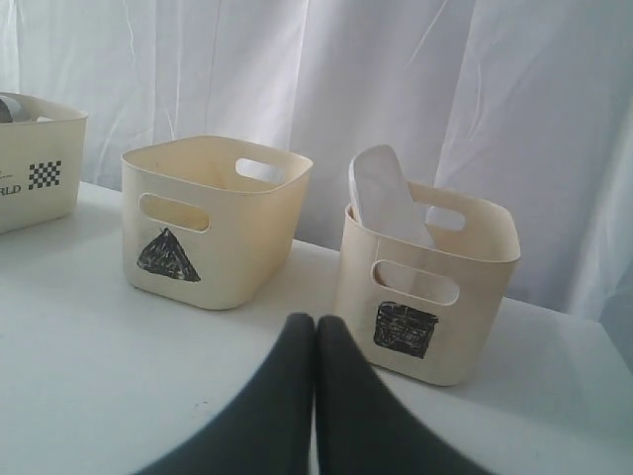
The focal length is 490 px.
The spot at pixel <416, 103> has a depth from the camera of 75.3 centimeters.
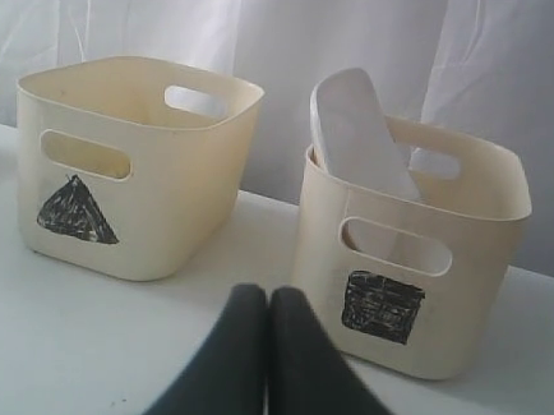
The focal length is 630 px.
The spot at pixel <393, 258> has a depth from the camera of 47.3 centimeters.
